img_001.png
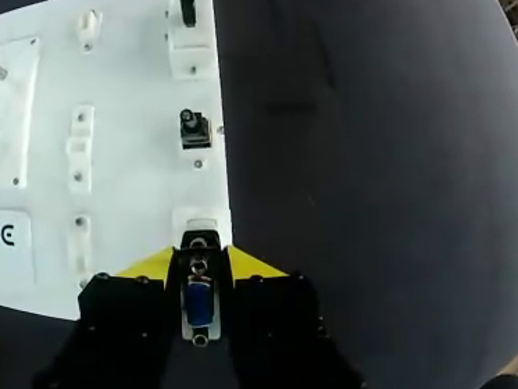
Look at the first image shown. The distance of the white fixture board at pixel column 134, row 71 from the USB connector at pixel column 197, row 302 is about sixteen centimetres.
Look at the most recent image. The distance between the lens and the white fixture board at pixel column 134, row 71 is seventeen centimetres.
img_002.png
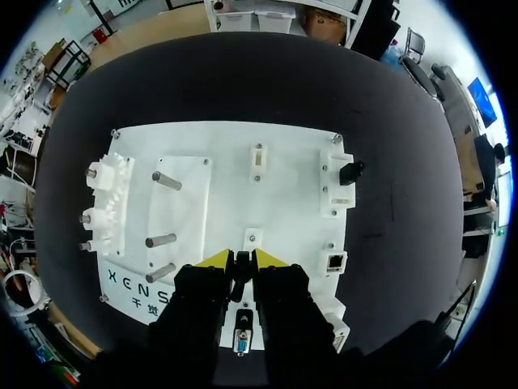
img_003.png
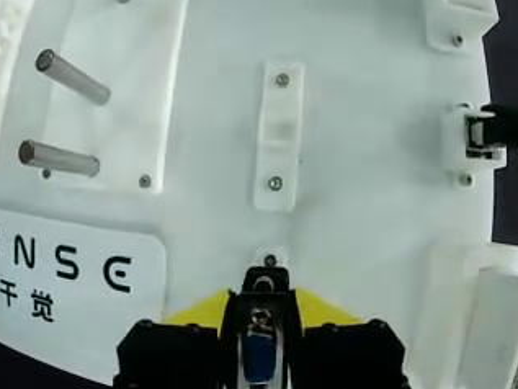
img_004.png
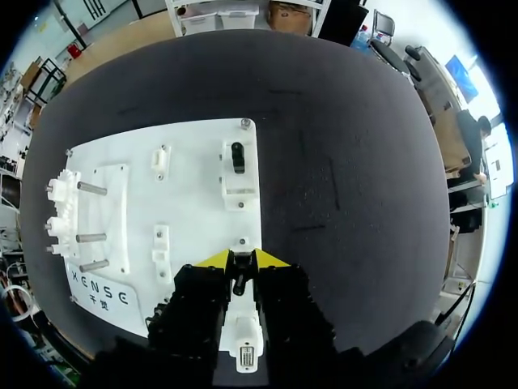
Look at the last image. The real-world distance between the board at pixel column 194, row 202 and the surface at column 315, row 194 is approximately twelve centimetres.
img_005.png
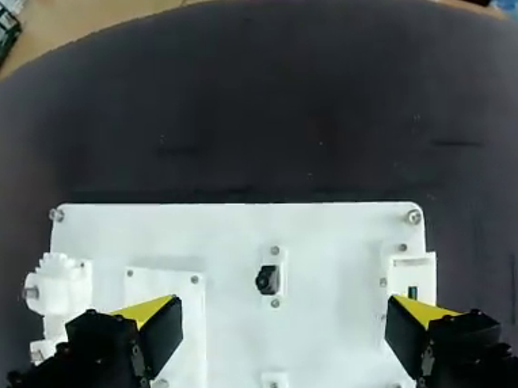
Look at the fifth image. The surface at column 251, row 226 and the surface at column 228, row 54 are fifteen centimetres apart.
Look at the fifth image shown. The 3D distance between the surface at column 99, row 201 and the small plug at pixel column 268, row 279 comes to seventeen centimetres.
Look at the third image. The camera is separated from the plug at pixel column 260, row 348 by ten centimetres.
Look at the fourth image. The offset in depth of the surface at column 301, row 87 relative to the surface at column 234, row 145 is eight centimetres.
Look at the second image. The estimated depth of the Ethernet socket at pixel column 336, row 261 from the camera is thirteen centimetres.
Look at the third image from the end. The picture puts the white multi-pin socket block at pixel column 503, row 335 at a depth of eight centimetres.
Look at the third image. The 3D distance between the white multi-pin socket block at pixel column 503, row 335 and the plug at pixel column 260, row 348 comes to seven centimetres.
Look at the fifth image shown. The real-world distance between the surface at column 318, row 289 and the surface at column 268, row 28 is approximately twenty-two centimetres.
